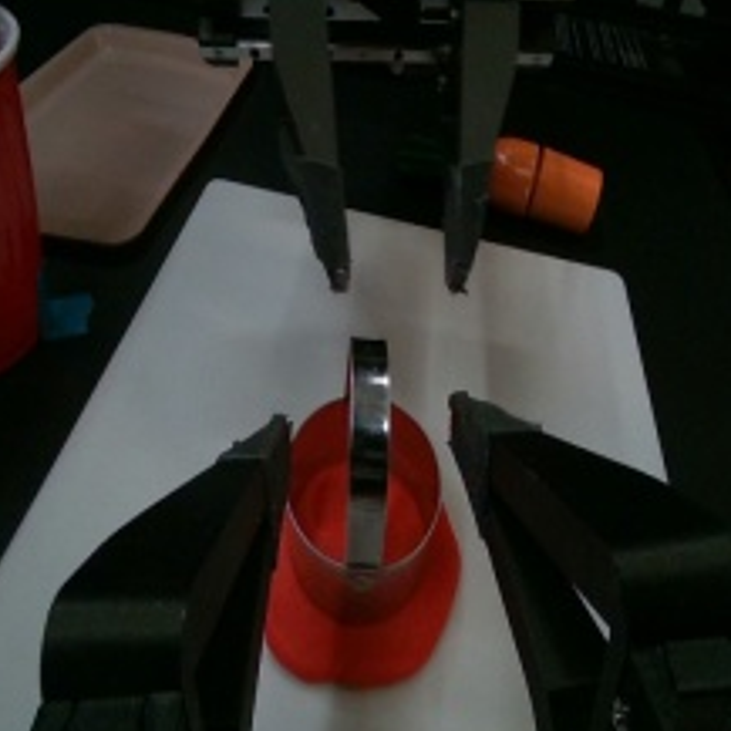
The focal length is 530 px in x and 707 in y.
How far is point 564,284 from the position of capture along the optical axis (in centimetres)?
30.8

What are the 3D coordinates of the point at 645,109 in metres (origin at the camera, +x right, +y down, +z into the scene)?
(0.244, -0.167, 0.451)

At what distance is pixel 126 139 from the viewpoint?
1.173ft

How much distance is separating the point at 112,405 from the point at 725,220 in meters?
0.394

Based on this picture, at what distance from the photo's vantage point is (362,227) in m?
0.322

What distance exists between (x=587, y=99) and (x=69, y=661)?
495 mm

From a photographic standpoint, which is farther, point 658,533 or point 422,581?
point 422,581

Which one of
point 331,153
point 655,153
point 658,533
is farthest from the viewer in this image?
point 655,153

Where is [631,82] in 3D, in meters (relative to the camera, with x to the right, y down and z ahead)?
(0.239, -0.190, 0.464)

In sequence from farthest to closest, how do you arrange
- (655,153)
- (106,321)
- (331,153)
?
(655,153), (106,321), (331,153)

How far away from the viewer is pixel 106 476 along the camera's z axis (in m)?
0.217

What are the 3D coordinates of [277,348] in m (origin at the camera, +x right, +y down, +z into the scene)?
(-0.044, -0.006, 0.263)

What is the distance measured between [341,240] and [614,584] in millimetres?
133

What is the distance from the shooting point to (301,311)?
0.279m

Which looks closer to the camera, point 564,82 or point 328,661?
point 328,661

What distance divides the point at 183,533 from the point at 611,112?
18.43 inches

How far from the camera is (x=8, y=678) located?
173 mm

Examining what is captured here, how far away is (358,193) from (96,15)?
32.9 cm

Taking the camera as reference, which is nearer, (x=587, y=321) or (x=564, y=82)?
(x=587, y=321)

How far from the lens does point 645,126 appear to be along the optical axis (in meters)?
0.433

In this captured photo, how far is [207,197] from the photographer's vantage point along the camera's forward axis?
1.073ft

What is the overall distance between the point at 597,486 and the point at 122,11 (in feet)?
1.817

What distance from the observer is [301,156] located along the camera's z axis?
17.5cm
